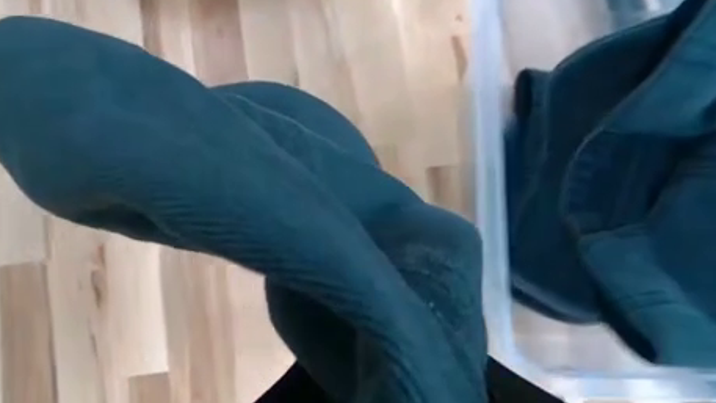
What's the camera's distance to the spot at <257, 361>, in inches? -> 15.2 inches
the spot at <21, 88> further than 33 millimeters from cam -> yes
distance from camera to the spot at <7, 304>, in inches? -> 15.4 inches
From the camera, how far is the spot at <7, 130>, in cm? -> 7.6 centimeters
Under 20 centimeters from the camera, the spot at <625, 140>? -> no
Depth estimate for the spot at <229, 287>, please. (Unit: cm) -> 39.9 centimeters
